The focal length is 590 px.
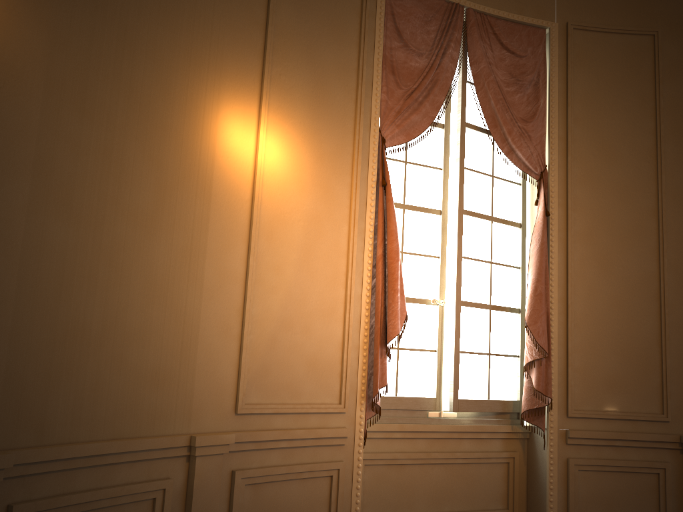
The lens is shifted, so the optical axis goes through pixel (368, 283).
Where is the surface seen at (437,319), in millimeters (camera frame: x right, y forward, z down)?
(459, 3933, 237)

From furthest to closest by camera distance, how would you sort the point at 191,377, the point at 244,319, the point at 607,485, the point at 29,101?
the point at 607,485 → the point at 244,319 → the point at 191,377 → the point at 29,101

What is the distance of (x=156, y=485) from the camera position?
8.11ft

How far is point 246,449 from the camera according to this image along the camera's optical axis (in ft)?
9.37

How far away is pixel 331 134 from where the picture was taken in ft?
11.2

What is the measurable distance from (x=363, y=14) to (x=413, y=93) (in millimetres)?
563

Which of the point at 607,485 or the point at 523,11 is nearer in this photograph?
the point at 607,485

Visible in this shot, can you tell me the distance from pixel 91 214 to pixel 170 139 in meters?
0.54

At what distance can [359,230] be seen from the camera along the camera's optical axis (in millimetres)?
3482

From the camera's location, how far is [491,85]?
160 inches

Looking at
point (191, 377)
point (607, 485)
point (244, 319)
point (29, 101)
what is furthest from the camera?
point (607, 485)

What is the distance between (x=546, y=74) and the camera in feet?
13.9

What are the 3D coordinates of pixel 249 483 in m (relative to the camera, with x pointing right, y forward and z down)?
(-0.58, 2.86, 0.97)

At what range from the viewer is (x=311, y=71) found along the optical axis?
132 inches

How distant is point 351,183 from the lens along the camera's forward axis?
3474 millimetres

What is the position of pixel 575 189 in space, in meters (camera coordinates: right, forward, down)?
(1.45, 4.14, -0.66)

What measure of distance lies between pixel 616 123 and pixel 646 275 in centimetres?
111

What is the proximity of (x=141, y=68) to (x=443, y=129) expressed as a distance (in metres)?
2.19

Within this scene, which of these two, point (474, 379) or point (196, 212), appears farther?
point (474, 379)

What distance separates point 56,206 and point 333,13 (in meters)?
2.10

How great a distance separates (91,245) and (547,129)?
3.20m

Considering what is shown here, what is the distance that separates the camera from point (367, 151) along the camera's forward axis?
357cm

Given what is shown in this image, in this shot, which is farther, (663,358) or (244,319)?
(663,358)
